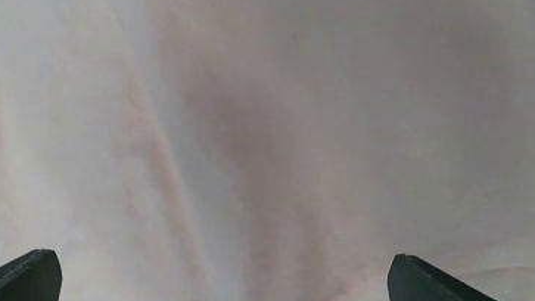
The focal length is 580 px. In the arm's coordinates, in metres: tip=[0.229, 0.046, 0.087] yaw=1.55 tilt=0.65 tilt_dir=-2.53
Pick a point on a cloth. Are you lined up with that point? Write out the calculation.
Cloth: pixel (220, 71)
Where the gripper would land, going straight down: (304, 181)
Error right in the image ≈ -0.033 m
Error up in the image ≈ 0.037 m
Image right, in the arm's axes = (cos(yaw), sin(yaw)) = (cos(1.55), sin(1.55)) = (0.021, 1.000)
Image up, in the arm's axes = (-sin(yaw), cos(yaw)) = (-1.000, 0.021)
Move = error right · image right + error up · image up = -0.033 · (0.021, 1.000) + 0.037 · (-1.000, 0.021) = (-0.038, -0.032) m
Goal = tip + move = (0.229, 0.046) + (-0.038, -0.032) = (0.191, 0.014) m
Length of the move = √((-0.038)² + (-0.032)²) = 0.050 m
Lined up (within 0.02 m)? 0.050 ≥ 0.02, so no
